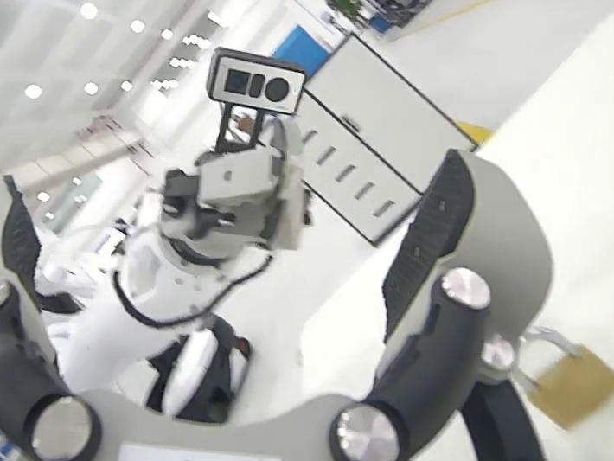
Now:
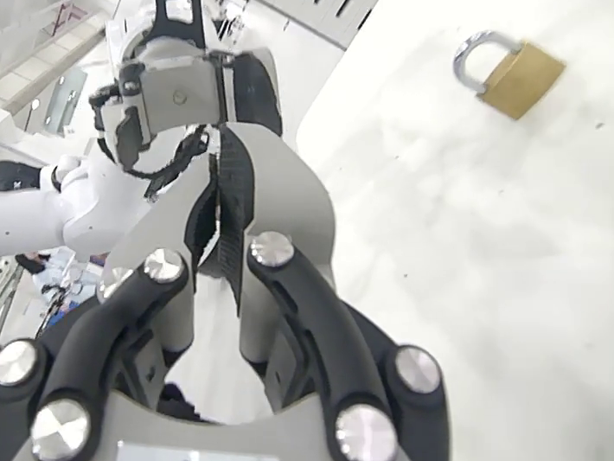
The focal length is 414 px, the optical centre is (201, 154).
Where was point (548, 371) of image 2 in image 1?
out of view
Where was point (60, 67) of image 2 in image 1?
[79, 169]
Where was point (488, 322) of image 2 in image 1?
out of view
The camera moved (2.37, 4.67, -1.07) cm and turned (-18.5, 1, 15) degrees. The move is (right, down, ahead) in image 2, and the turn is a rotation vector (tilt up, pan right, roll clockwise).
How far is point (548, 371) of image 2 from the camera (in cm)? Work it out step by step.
Match in image 1: out of view, so can't triangulate
Estimated depth ≈ 18.6 cm
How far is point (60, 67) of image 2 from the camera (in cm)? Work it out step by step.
Match in image 1: (79, 169)
Lens distortion: small
With the camera's turn undone = (79, 169) rotated by (18.5, -1, -15) degrees = (58, 67)
Shift in x = 58 - 60 = -2 px, too small to triangulate
Estimated depth ≈ 639.5 cm
